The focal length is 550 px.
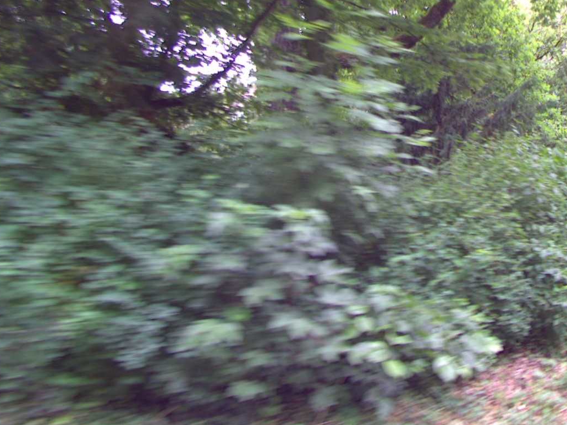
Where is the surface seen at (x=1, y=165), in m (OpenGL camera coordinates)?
(-1.72, 0.28, -3.73)

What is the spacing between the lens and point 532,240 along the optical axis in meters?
4.62

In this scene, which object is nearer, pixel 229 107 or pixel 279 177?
pixel 279 177

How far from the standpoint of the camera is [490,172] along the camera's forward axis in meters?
4.81

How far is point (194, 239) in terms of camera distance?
2986 mm

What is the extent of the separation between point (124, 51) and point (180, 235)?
3319 millimetres

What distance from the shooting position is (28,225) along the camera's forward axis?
9.75 ft

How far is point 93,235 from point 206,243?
565mm

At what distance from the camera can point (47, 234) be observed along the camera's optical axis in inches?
116

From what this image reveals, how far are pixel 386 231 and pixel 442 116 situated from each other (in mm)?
7435

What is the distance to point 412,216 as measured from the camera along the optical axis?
4.59 metres

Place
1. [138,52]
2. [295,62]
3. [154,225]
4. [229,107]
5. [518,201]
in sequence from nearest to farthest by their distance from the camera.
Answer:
1. [154,225]
2. [295,62]
3. [518,201]
4. [138,52]
5. [229,107]

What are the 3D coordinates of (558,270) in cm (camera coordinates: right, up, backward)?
(233, -48, -435)

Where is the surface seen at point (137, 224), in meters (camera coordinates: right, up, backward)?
(-0.80, -0.06, -3.24)

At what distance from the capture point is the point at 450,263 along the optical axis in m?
4.20

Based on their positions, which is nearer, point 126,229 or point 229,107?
point 126,229

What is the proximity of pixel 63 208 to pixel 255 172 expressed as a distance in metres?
1.00

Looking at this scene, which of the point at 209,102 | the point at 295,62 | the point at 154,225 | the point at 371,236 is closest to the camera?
the point at 154,225

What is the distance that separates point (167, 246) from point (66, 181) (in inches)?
31.0

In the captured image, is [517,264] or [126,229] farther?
[517,264]

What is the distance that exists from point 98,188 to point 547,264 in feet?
11.6

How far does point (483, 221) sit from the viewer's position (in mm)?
4323

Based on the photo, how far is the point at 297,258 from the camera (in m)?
3.79
